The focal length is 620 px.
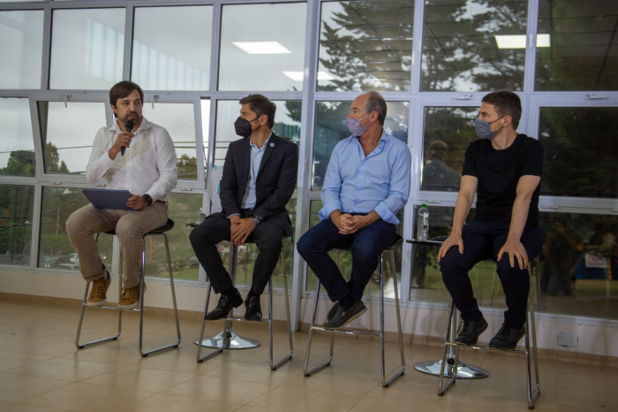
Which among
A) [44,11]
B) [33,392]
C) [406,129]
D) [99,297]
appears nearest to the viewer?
[33,392]

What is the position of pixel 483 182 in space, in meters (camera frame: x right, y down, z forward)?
(0.93, -0.13, 3.31)

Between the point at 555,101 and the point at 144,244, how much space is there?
9.35ft

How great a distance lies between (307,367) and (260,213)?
0.91 m

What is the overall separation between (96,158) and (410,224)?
7.20ft

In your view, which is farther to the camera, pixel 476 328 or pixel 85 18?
pixel 85 18

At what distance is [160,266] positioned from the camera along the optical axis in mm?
5113

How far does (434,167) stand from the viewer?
4.45 meters

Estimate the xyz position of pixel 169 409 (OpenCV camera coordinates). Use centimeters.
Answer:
(-59, 86, 261)

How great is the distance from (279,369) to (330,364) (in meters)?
0.36

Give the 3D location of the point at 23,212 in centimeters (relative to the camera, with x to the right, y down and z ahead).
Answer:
(-252, 6, 546)

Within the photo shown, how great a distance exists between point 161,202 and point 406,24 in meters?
2.22

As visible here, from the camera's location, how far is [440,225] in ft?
14.4

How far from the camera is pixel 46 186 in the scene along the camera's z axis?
5375 mm

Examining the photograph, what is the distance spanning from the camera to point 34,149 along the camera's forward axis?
17.8 ft

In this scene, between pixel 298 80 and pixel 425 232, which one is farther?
pixel 298 80

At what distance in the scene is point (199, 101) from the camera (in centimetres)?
495

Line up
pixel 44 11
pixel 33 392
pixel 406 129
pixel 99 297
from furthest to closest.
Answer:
pixel 44 11 > pixel 406 129 > pixel 99 297 > pixel 33 392

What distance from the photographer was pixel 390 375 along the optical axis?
11.2 ft

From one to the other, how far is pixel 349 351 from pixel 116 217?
1704mm

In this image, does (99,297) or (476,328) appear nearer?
(476,328)

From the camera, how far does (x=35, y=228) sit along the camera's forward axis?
538 cm

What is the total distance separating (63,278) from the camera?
5211mm
